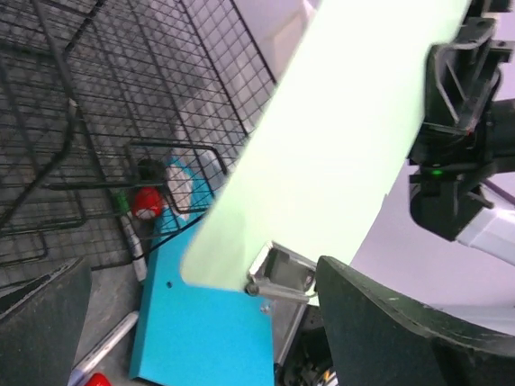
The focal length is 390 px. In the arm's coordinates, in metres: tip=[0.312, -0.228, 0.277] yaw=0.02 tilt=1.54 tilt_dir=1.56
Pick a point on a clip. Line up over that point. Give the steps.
Clip: at (281, 273)
Spot straight below the gripper: (201, 266)
Offset right in the image ~ 0.058 m
Offset up in the image ~ 0.021 m
Image right, in the arm's axes = (cos(yaw), sin(yaw)) = (cos(0.02), sin(0.02)) = (1.000, 0.020)
Image up, in the arm's axes = (-sin(yaw), cos(yaw)) = (-0.020, 1.000)
Move = offset right * image right + offset up * image up = 0.058 * (1.000, 0.020) + 0.021 * (-0.020, 1.000) = (0.058, 0.022) m
Goal = tip + move = (0.312, -0.228) + (0.058, 0.022) = (0.370, -0.206) m
Length of the move = sqrt(0.058**2 + 0.022**2) = 0.062 m
Lined up before the move (within 0.02 m)? 0.062 >= 0.02, so no
